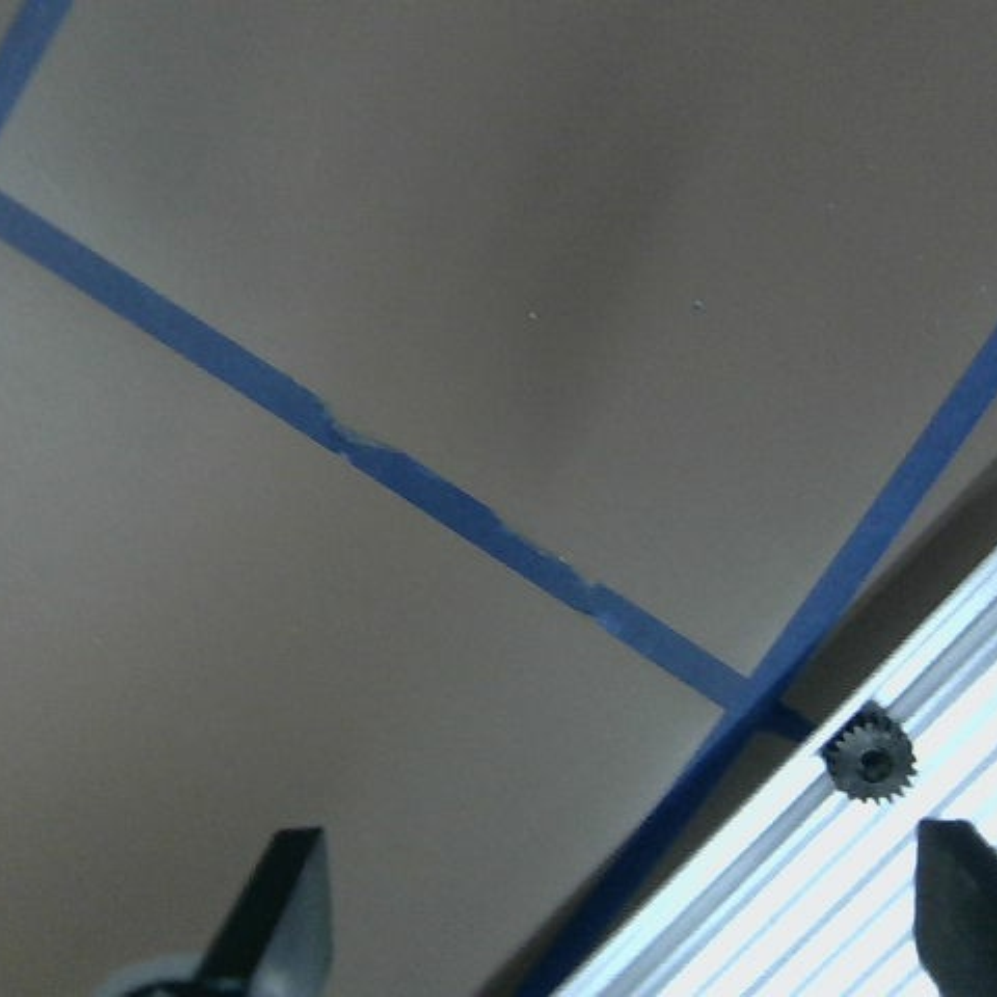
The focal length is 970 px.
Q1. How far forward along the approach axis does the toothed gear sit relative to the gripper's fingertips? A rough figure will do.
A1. 8 centimeters

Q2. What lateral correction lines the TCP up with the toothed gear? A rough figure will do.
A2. right by 7 centimeters

